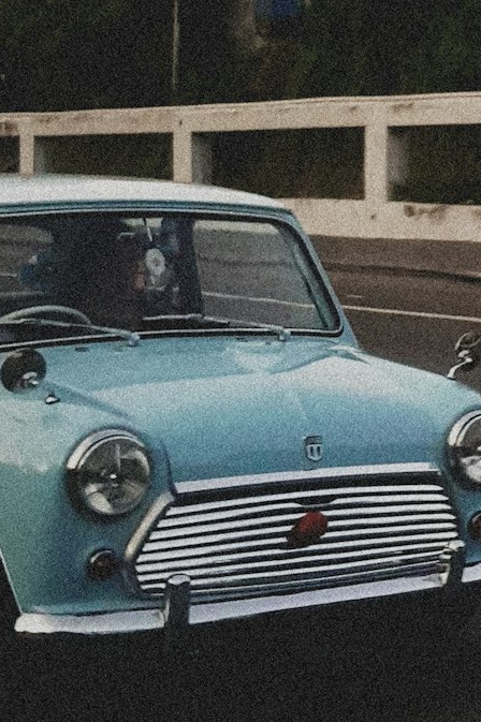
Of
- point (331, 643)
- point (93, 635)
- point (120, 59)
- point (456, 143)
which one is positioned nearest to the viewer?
point (93, 635)

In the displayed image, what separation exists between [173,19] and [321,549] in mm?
62797

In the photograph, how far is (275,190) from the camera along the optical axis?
73.3 ft

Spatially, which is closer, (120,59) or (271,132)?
(271,132)

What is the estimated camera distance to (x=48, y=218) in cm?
571

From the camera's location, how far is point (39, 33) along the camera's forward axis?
61.2m

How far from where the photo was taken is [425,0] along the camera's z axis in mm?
53778

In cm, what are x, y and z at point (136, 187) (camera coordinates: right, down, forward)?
(-32, -53, 599)

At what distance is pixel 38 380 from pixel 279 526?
75cm

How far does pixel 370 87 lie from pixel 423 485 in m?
48.1

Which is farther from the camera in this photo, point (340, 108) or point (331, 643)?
point (340, 108)

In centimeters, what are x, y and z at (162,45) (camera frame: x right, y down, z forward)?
(-263, -1062, 6548)

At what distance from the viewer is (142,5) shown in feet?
211

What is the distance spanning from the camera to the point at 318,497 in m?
4.87

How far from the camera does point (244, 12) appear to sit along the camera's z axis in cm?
7333

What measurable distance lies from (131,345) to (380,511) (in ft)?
3.07

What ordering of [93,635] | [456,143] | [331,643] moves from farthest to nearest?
[456,143]
[331,643]
[93,635]

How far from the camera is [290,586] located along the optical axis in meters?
4.84

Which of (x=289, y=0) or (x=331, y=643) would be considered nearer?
(x=331, y=643)

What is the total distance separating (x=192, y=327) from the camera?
5790mm

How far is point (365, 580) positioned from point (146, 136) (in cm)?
1976

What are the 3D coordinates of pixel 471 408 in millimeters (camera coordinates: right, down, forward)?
(619, 126, 5259)

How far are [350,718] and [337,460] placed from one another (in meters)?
0.63
